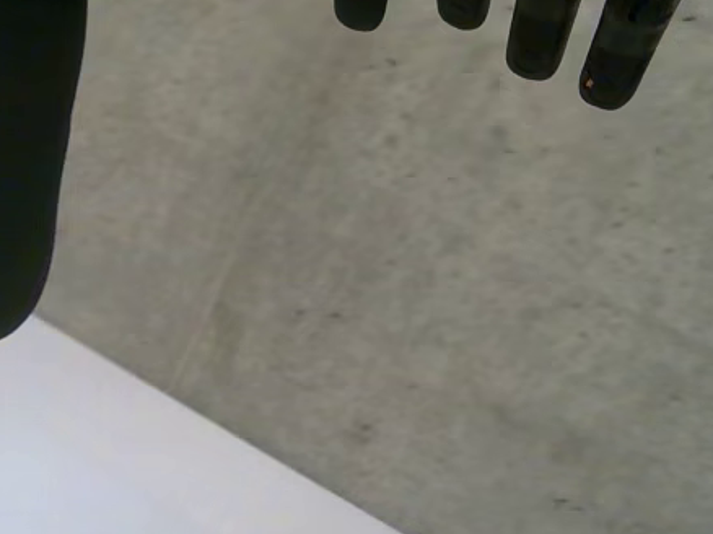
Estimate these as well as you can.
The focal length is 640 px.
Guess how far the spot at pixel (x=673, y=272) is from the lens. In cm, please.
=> 59.1 centimetres
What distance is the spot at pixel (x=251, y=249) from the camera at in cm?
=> 68.0 centimetres
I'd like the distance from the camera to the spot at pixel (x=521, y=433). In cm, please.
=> 62.9 centimetres
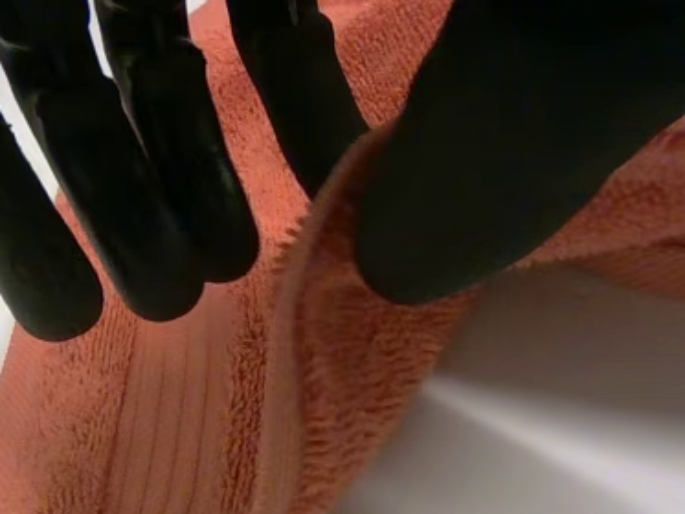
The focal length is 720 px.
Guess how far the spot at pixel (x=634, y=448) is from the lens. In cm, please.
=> 15.0 centimetres
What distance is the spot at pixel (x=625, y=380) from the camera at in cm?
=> 16.1 centimetres
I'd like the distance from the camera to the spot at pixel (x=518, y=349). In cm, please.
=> 17.1 centimetres
